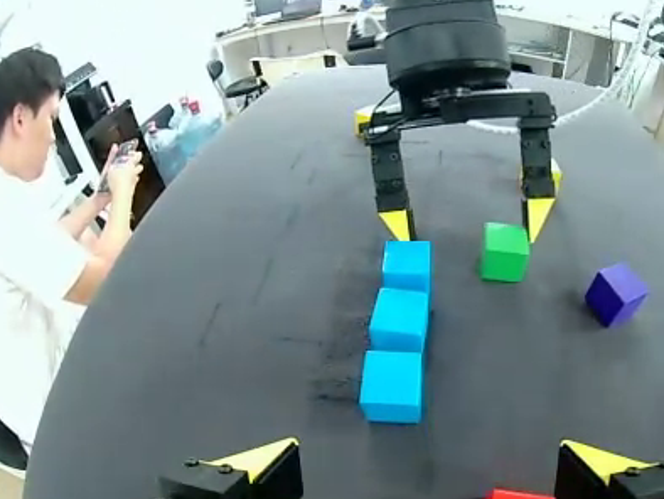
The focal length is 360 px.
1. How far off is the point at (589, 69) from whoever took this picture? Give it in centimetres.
roughly 200.7 centimetres
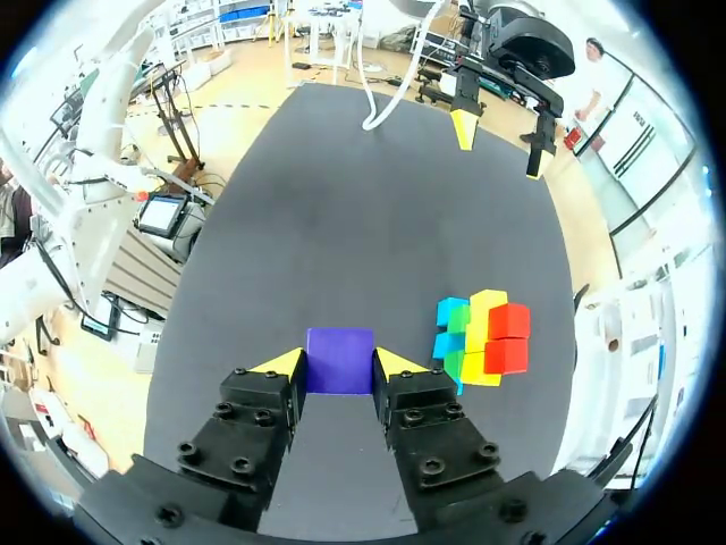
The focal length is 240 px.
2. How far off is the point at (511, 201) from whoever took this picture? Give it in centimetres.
roughly 38.7 centimetres
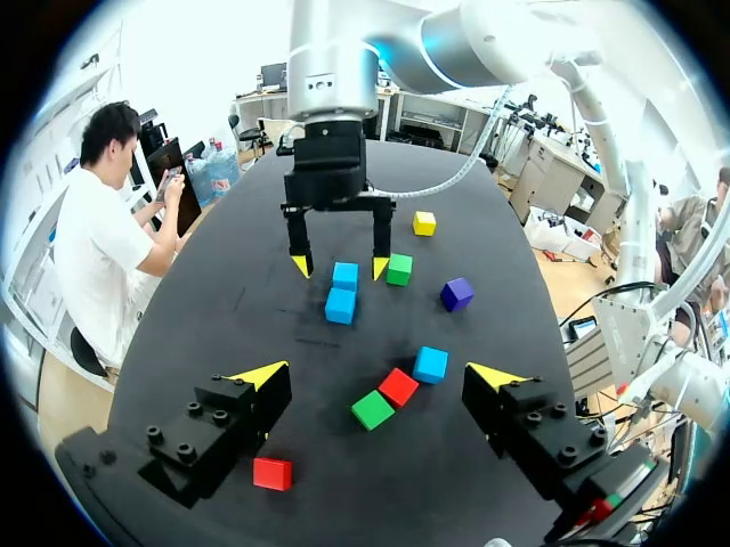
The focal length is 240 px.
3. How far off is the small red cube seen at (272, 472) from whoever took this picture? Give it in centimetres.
roughly 15.1 centimetres
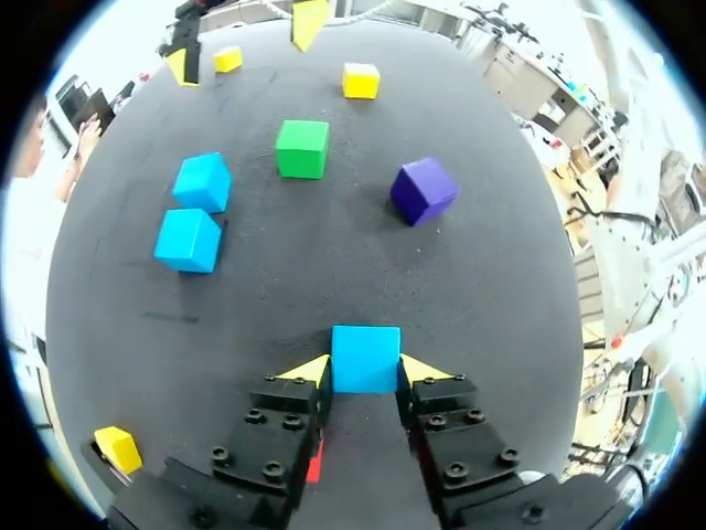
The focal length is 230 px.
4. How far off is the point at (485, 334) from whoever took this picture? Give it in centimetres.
roughly 14.3 centimetres
